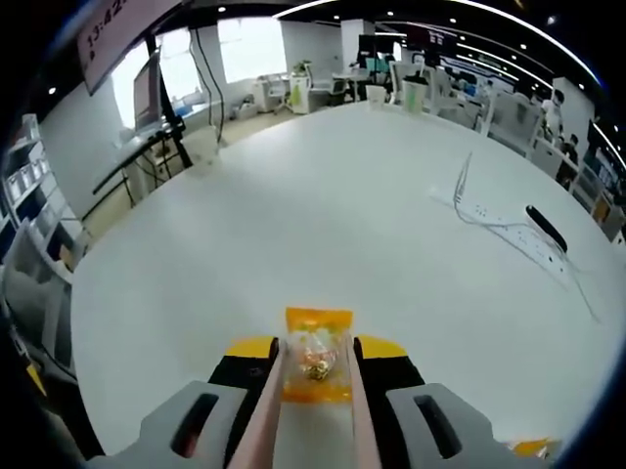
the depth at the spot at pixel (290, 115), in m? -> Approximately 3.291 metres.
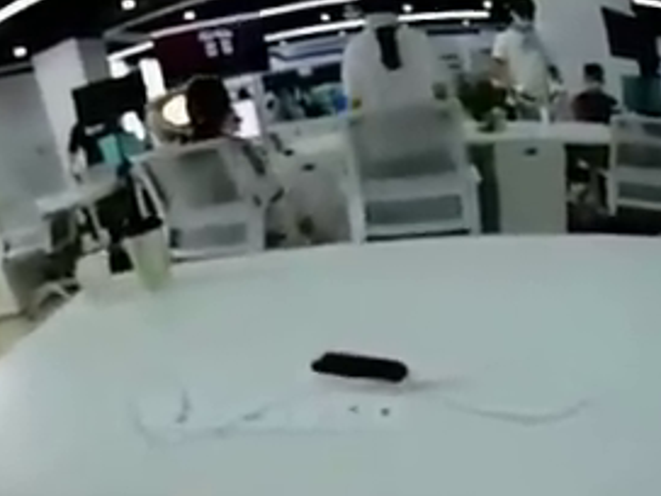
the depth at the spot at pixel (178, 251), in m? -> Approximately 2.197 metres.
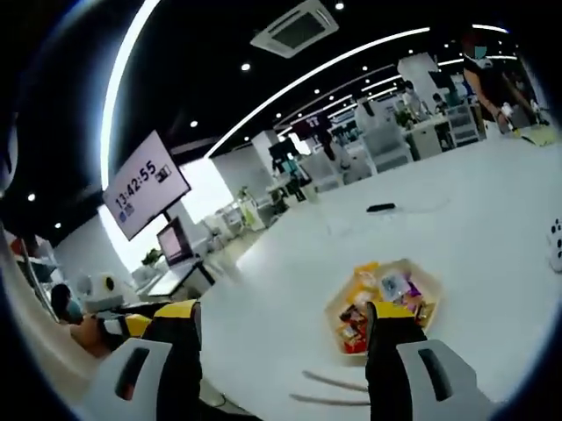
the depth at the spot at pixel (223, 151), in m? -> Approximately 5.640 metres.
